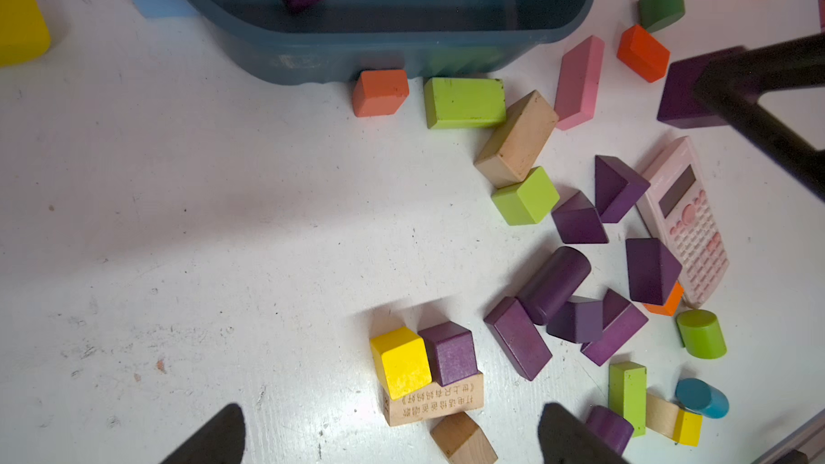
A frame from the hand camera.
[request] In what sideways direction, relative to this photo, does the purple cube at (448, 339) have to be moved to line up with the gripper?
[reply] Left.
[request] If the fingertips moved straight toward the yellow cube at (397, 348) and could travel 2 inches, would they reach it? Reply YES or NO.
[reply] NO.
